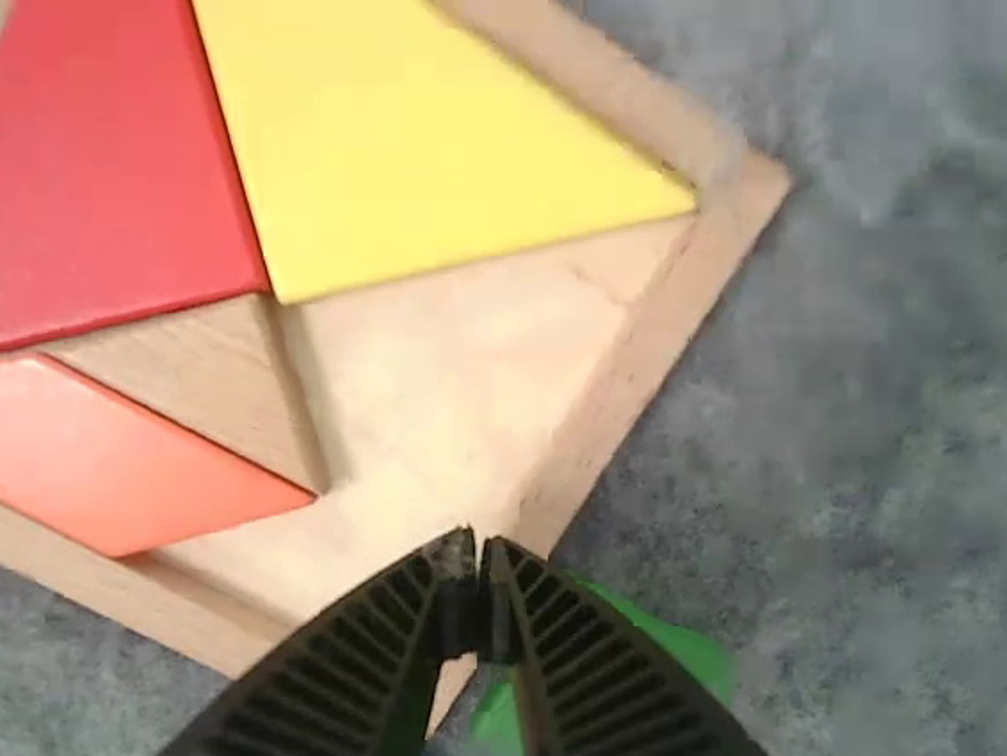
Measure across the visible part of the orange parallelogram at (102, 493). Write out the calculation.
Physical size: about 2.6 cm
Edge pixels: (79, 541), (145, 409)
Apparent size = sqrt((145 - 79)^2 + (541 - 409)^2) = 148 px
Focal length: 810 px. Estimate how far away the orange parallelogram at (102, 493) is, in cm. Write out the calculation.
Distance = focal length * physical size / apparent size = 810 * 2.6 / 148 = 14.2 cm
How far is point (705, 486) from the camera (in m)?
0.151
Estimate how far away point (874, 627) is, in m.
0.159
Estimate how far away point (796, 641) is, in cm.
15.8
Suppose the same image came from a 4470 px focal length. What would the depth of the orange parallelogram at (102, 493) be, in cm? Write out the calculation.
Distance = focal length * physical size / apparent size = 4470 * 2.6 / 148 = 78.5 cm
